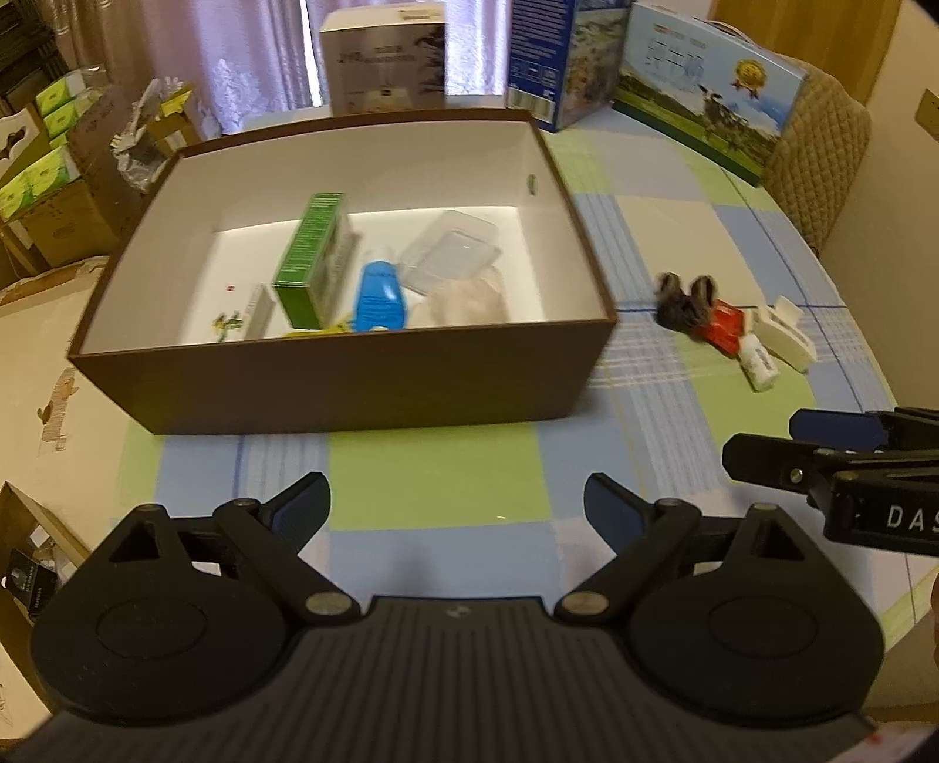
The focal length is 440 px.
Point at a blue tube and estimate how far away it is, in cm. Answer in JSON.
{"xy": [381, 296], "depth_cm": 34.7}
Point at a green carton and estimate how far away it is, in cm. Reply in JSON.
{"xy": [308, 261], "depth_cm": 31.8}
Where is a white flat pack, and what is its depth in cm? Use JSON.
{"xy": [252, 308], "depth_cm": 33.1}
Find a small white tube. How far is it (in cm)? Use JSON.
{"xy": [757, 367], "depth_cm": 32.0}
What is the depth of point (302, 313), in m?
0.33
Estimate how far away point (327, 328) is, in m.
0.35
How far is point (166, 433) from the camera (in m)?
0.29
